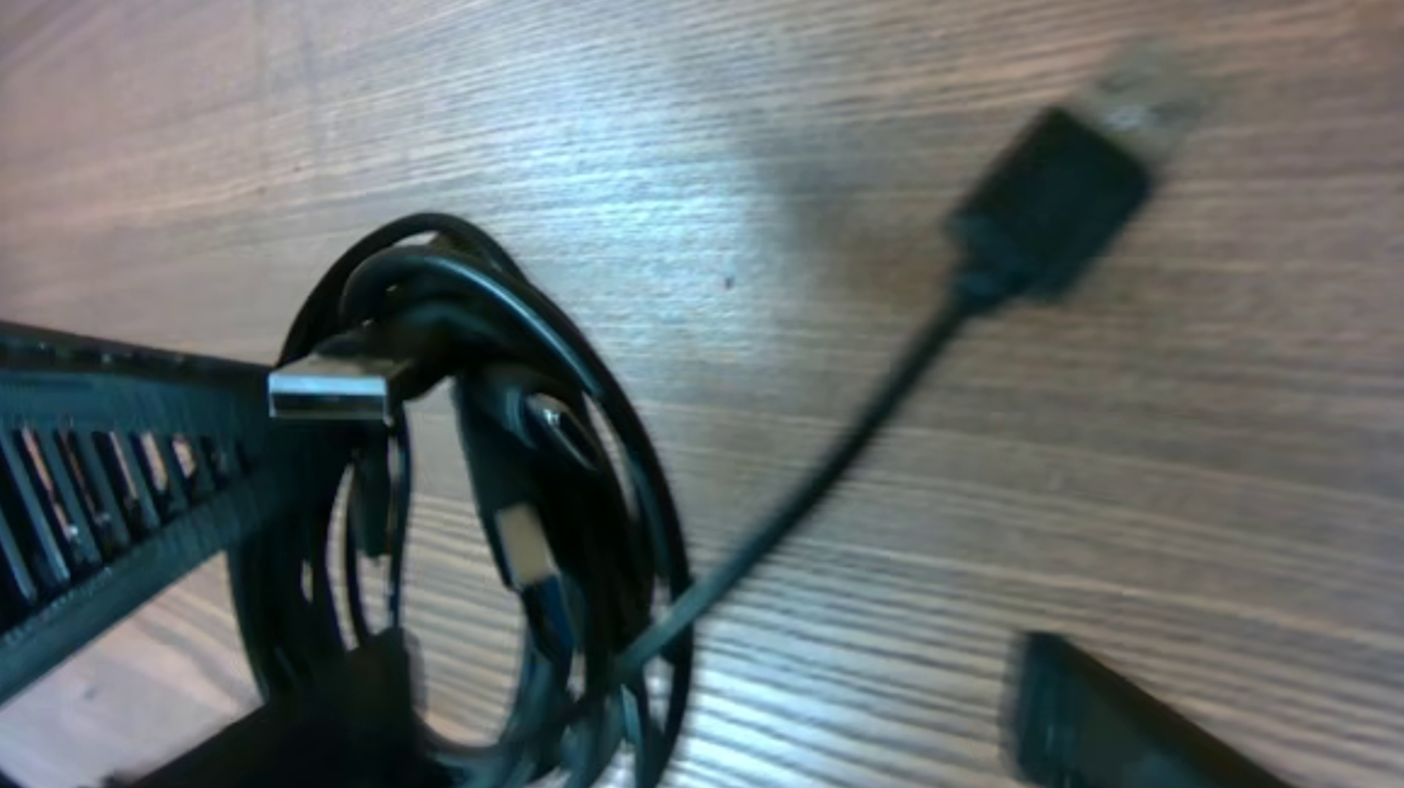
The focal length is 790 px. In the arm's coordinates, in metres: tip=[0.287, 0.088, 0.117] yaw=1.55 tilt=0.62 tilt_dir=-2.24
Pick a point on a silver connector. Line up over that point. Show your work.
Silver connector: at (1140, 103)
Going straight down, the gripper lands at: (971, 482)
Error right in the picture ≈ 0.037 m
Error up in the picture ≈ 0.093 m
Picture right, in the arm's axes = (cos(yaw), sin(yaw)) = (cos(1.55), sin(1.55)) = (0.021, 1.000)
Picture up, in the arm's axes = (-sin(yaw), cos(yaw)) = (-1.000, 0.021)
Move = error right × picture right + error up × picture up = 0.037 × (0.021, 1.000) + 0.093 × (-1.000, 0.021) = (-0.092, 0.039) m
Target = tip + move = (0.287, 0.088) + (-0.092, 0.039) = (0.195, 0.127) m
Distance to move = √((-0.092)² + 0.039²) = 0.100 m
Lined up before moving (within 0.02 m)? 0.100 ≥ 0.02, so no
